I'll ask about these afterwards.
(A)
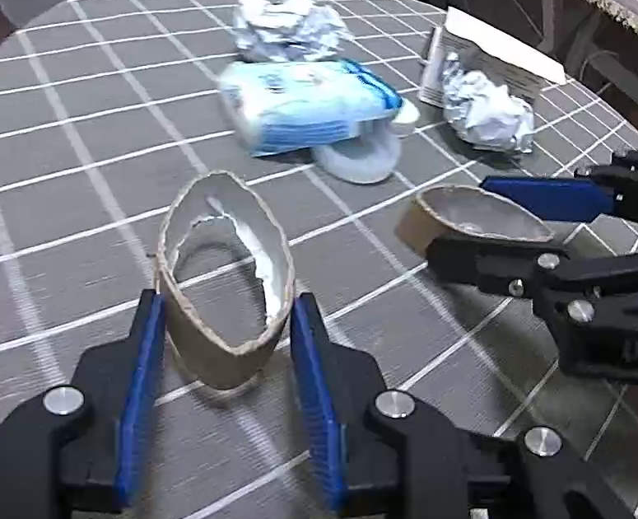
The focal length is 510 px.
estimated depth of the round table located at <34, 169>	16 cm
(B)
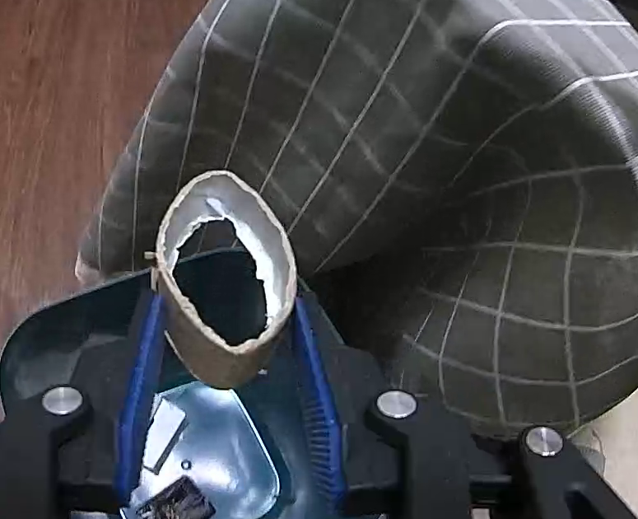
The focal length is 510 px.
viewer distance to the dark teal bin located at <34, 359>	31 cm
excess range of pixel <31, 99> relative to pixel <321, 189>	42 cm
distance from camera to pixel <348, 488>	7 cm
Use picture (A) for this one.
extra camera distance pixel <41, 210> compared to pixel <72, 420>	8 cm
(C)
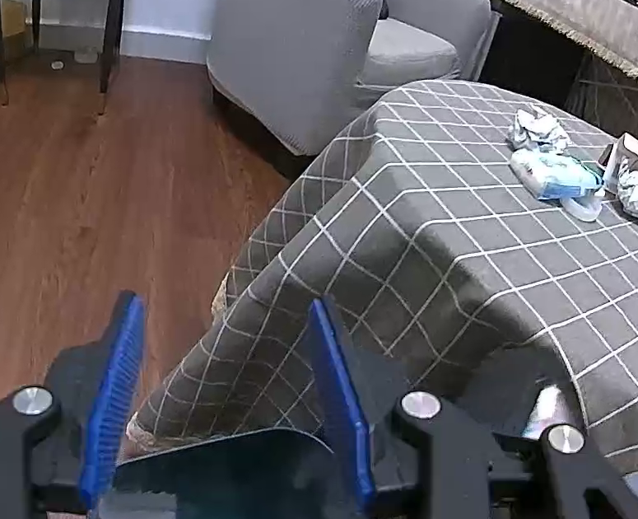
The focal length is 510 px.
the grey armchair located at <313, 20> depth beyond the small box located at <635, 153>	60 cm
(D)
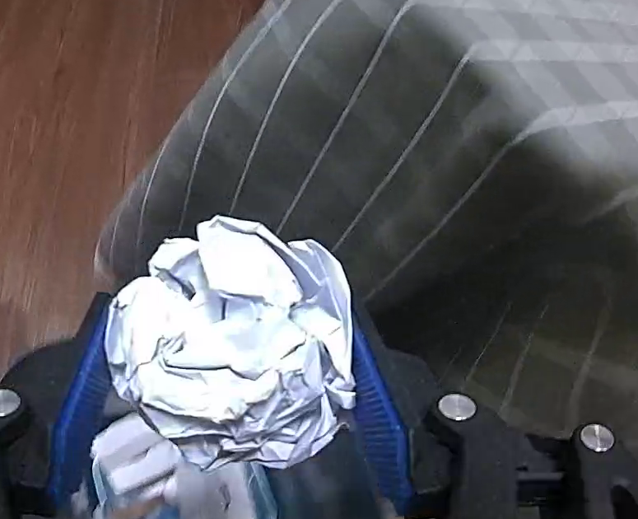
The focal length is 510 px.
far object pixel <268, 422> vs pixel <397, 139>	pixel <397, 139>
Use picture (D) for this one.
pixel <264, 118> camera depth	24 cm
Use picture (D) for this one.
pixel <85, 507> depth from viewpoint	45 cm
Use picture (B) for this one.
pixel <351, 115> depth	24 cm
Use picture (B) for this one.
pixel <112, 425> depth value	7 cm
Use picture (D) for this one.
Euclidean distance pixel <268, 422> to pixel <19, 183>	70 cm
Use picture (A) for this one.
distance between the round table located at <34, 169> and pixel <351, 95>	13 cm
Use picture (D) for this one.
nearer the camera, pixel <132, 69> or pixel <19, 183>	pixel <19, 183>
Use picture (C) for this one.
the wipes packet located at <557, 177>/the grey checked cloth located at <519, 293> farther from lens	the wipes packet
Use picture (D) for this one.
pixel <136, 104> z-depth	77 cm
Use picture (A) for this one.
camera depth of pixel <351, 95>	21 cm
